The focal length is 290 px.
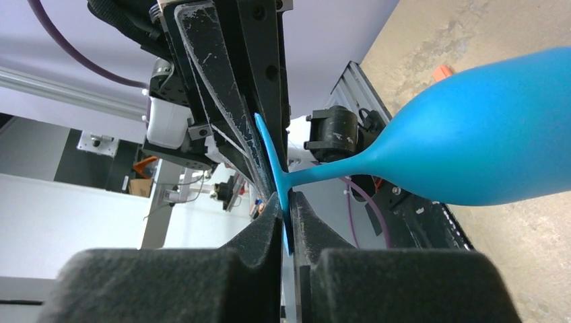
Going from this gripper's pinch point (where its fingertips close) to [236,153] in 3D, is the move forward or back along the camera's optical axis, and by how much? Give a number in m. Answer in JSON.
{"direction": "forward", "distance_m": 0.056}

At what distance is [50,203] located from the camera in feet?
7.834

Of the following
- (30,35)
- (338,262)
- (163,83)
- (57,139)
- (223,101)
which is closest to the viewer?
(338,262)

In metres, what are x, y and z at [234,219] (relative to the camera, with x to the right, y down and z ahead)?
(-0.571, 0.541, 2.964)

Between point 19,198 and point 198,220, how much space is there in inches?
55.21

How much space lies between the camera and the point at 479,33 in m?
0.395

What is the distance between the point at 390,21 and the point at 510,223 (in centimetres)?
46.0

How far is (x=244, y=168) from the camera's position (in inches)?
7.92

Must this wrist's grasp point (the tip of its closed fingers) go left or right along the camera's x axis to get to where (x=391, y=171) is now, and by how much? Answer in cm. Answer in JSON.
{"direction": "right", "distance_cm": 5.0}

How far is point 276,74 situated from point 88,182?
111.5 cm

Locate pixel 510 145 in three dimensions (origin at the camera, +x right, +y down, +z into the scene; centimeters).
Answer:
(8.1, -0.8, 10.7)

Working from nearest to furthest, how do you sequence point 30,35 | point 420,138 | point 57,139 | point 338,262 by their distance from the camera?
point 338,262 < point 420,138 < point 30,35 < point 57,139

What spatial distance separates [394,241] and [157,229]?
96.9 cm

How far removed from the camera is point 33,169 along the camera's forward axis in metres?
2.557

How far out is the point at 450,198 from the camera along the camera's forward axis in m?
0.132

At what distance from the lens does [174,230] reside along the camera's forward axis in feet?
8.658

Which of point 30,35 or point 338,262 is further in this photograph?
point 30,35

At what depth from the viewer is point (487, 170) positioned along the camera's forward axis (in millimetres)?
114

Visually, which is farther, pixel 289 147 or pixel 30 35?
pixel 30 35

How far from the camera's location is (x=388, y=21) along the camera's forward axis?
604mm

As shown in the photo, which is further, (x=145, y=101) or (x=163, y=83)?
(x=145, y=101)

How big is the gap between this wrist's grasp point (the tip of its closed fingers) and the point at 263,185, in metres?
0.025

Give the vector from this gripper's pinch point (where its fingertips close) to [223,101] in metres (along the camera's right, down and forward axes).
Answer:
(-0.036, -0.052, 0.016)

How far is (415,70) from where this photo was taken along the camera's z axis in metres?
0.500

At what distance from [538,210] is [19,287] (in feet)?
9.465

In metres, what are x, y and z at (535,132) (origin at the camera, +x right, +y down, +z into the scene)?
(0.087, -0.012, 0.103)

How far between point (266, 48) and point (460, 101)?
0.104m
